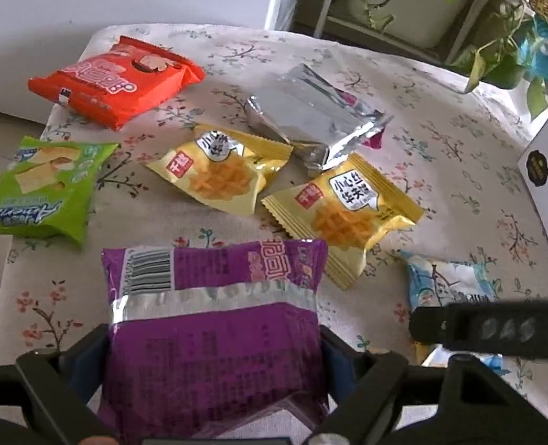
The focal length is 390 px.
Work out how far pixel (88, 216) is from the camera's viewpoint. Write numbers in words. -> Twenty centimetres
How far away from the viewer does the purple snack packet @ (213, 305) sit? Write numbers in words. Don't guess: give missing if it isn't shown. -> Twelve centimetres
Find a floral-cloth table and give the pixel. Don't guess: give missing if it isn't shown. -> (453, 138)
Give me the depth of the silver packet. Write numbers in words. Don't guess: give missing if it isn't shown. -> Twenty-five centimetres
